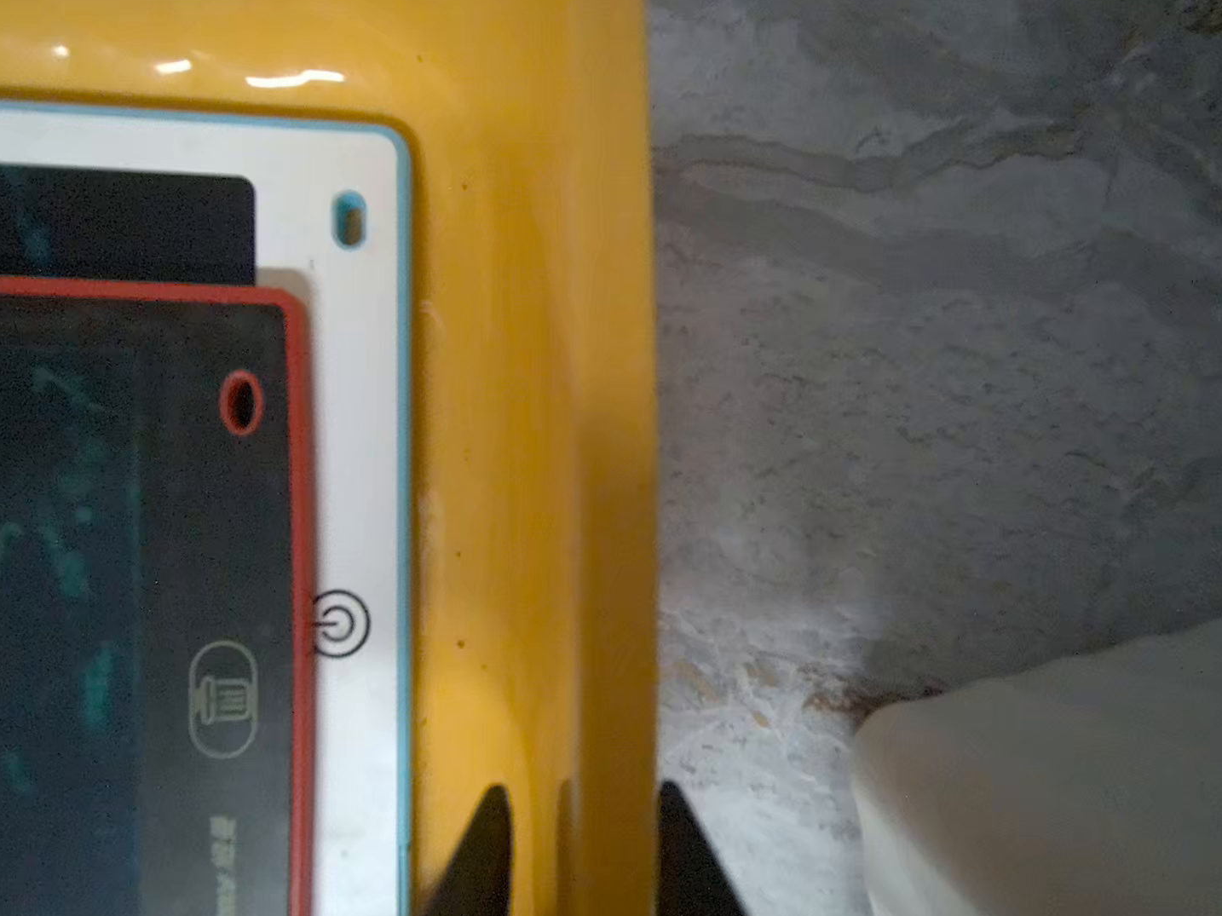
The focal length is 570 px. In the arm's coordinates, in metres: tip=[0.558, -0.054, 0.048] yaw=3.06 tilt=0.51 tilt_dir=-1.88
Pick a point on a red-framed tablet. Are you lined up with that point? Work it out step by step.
Red-framed tablet: at (14, 613)
Going straight down, the gripper lands at: (577, 766)
Gap right in the image ≈ -0.101 m
Gap up in the image ≈ 0.030 m
Image right, in the arm's axes = (cos(yaw), sin(yaw)) = (cos(3.06), sin(3.06)) = (-0.997, 0.082)
Image up, in the arm's axes = (-sin(yaw), cos(yaw)) = (-0.082, -0.997)
Move = gap right * image right + gap up * image up = -0.101 * (-0.997, 0.082) + 0.030 * (-0.082, -0.997) = (0.098, -0.038) m
Target = tip + move = (0.558, -0.054) + (0.098, -0.038) = (0.656, -0.092) m
Length of the move = sqrt(0.098^2 + (-0.038)^2) = 0.105 m
Lined up (within 0.02 m)? 0.105 >= 0.02, so no
